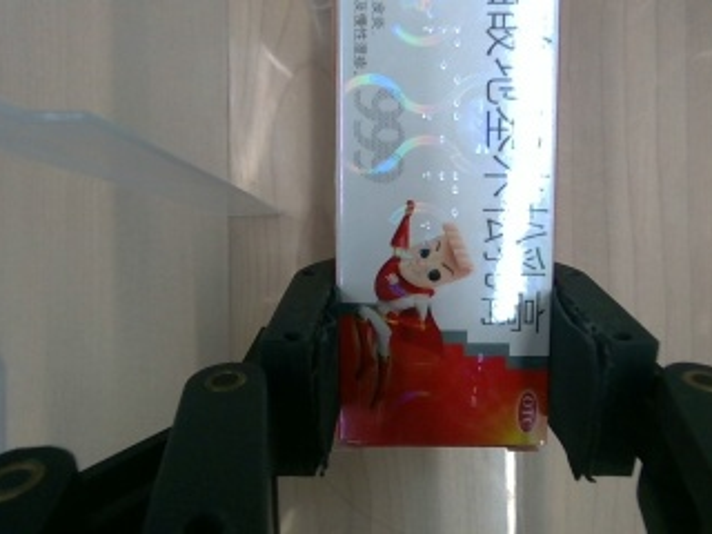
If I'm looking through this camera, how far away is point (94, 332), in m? approximately 0.152 m
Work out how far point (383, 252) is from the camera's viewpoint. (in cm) approximately 8.3 cm
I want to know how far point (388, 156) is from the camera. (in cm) approximately 8.3 cm
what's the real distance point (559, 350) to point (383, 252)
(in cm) approximately 3.4 cm
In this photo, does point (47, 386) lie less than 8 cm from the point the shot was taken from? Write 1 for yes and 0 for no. 0
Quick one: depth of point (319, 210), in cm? approximately 14.6 cm
